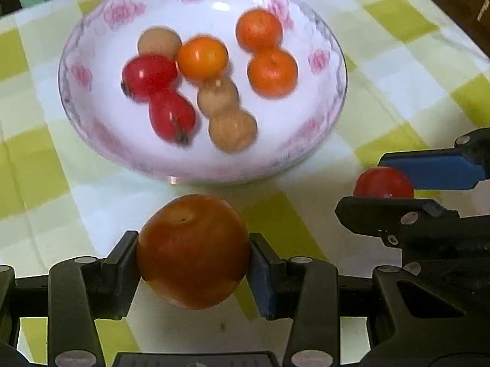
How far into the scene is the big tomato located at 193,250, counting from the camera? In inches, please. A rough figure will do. approx. 5 inches
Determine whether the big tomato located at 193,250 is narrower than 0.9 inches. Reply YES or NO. NO
